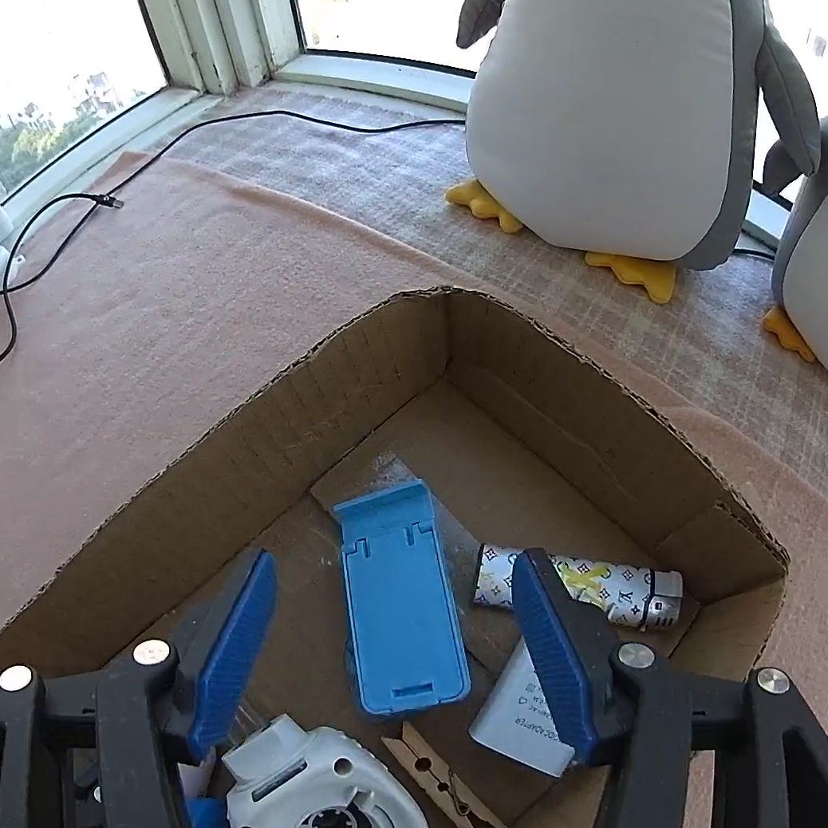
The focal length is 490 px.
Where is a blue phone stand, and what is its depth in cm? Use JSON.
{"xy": [400, 610], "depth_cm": 15.9}
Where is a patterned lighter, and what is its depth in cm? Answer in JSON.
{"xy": [589, 582], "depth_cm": 16.1}
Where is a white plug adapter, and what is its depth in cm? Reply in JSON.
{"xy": [325, 825], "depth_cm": 10.9}
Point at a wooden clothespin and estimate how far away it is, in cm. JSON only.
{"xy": [443, 769], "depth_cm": 14.3}
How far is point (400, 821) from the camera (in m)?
0.107
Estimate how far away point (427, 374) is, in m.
0.213
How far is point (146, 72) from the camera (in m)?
0.390
